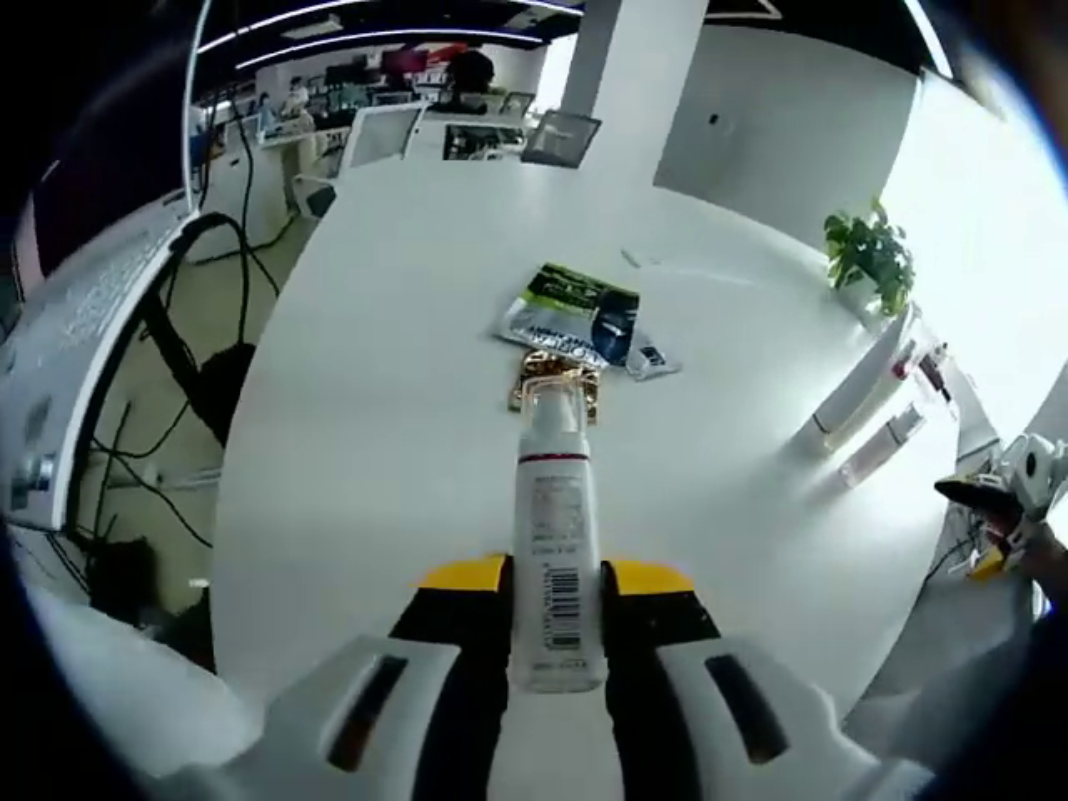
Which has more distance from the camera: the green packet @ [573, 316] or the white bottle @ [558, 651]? The green packet.
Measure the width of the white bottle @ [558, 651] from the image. 27 mm.
